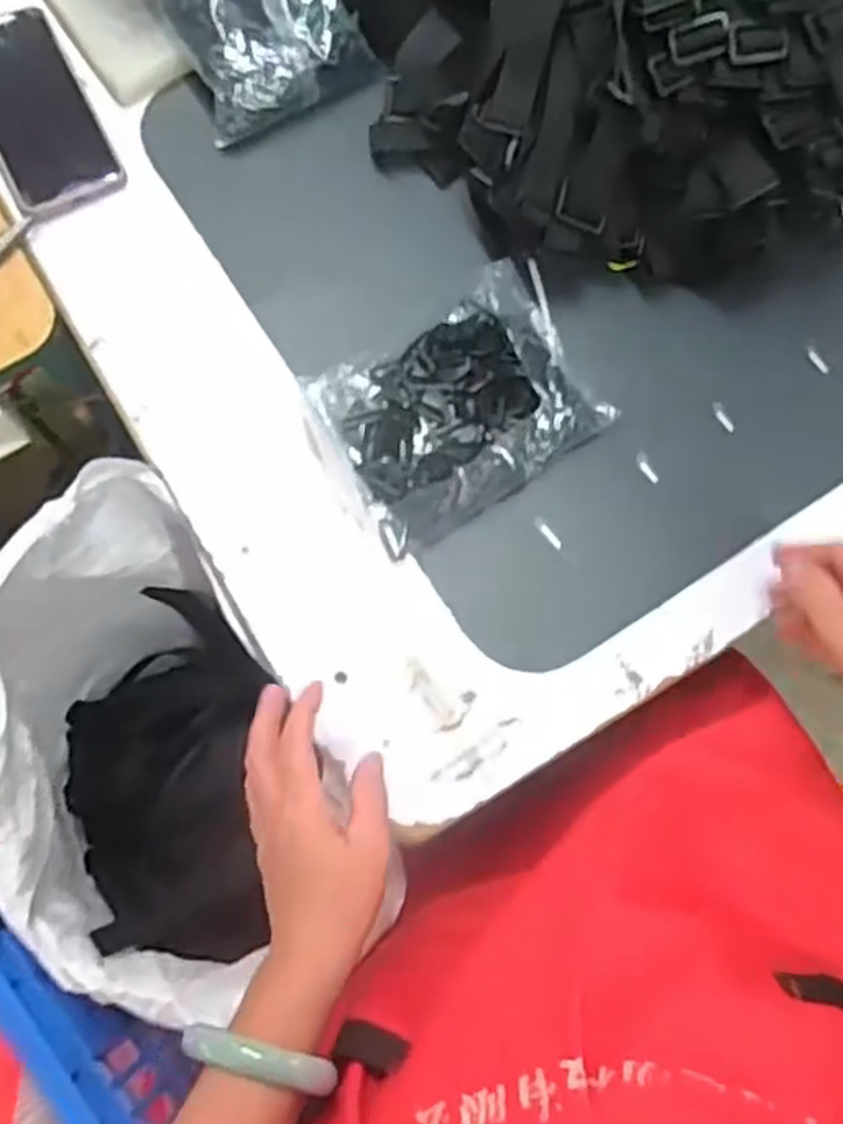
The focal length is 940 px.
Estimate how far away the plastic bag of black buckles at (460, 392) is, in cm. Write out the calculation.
Edge pixels: (346, 462), (557, 331)
Real span ≈ 16.4 cm
Span in the image = √((557 - 346)² + (462 - 331)²) = 248 px
Distance = focal length · real span / span in the image = 940 · 16.4 / 248 = 62.2 cm
